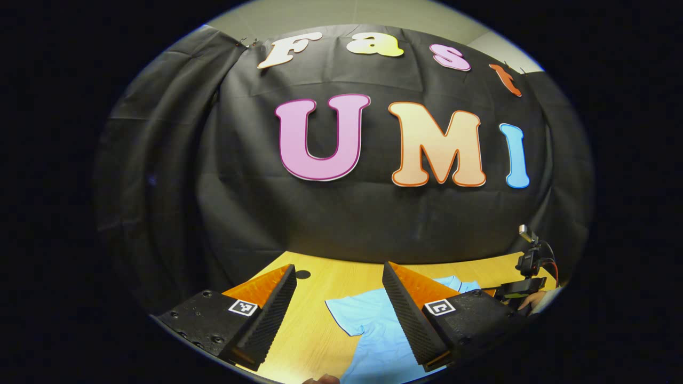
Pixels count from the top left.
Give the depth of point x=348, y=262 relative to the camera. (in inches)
21.4 in
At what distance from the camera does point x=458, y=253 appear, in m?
0.466 m
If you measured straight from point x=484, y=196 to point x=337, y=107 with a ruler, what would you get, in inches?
22.3 in
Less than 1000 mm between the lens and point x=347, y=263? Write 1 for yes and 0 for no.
1
